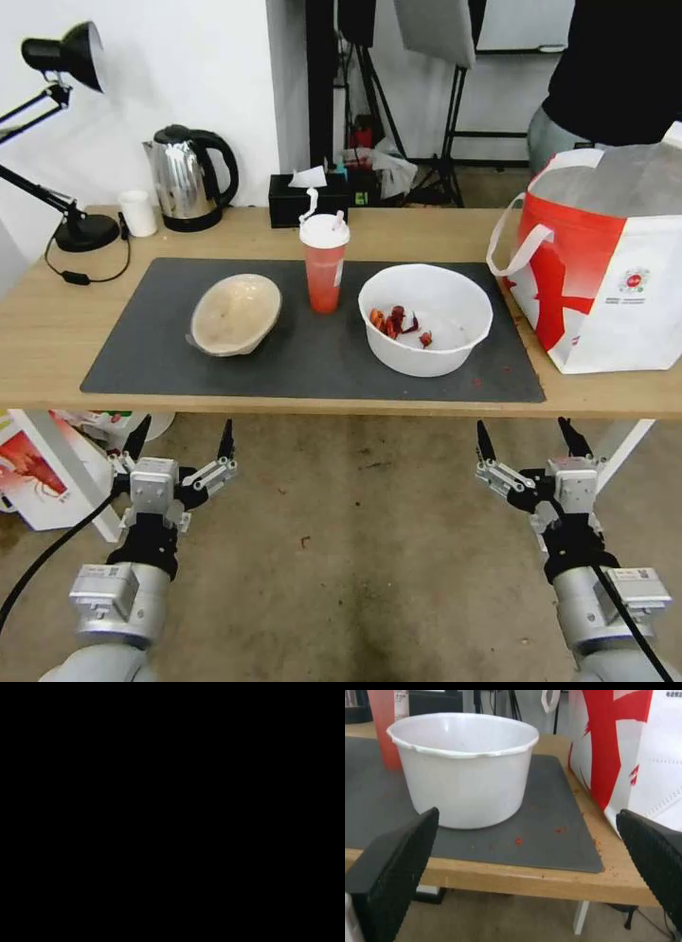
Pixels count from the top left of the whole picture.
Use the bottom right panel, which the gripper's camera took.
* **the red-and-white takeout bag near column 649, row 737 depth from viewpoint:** 28 cm
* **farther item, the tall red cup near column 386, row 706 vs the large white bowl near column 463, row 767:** the tall red cup
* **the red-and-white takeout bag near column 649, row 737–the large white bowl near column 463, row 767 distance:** 24 cm
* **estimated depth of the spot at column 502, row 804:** 31 cm
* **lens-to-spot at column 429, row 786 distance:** 27 cm
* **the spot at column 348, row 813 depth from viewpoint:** 32 cm
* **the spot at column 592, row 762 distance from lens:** 36 cm
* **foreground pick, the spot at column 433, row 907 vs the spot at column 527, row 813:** the spot at column 527, row 813
